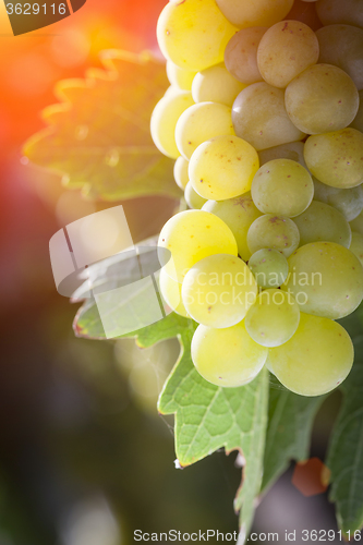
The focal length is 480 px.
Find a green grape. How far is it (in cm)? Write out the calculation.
Position in the image: (313, 356)
Opposite edges: (280, 382), (347, 332)
Span in pixels = √((347 − 280)² + (382 − 332)²) = 84 px
Actual span ≈ 1.6 cm
Depth = focal length × actual span ÷ span in pixels = 480 × 1.6 ÷ 84 = 9.1 cm
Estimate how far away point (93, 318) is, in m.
0.135
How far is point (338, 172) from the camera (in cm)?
9.9
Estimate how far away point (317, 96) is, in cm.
9.6
